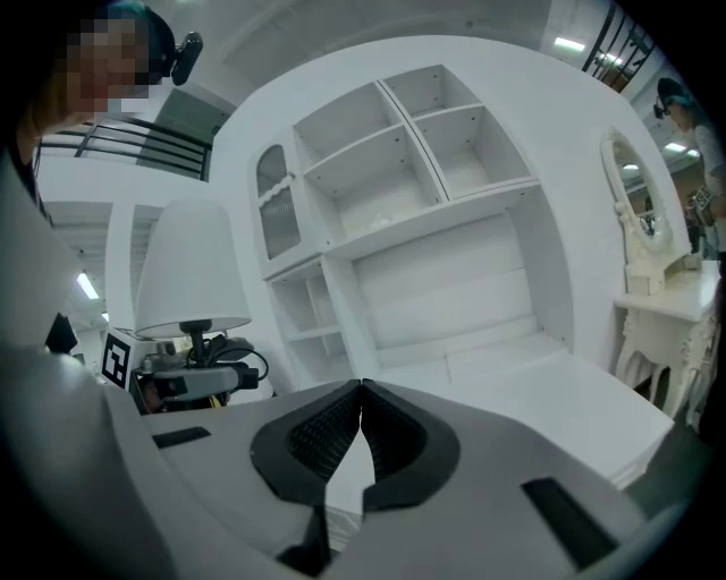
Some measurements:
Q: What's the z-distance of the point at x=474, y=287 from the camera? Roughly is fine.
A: About 0.60 m
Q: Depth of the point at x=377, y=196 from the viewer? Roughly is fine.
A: About 0.69 m
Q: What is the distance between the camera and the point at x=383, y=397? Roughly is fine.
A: About 0.08 m
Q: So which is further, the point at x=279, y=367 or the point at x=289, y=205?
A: The point at x=279, y=367
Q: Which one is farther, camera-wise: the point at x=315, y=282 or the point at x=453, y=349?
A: The point at x=315, y=282
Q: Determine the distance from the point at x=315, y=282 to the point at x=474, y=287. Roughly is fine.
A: About 0.71 m
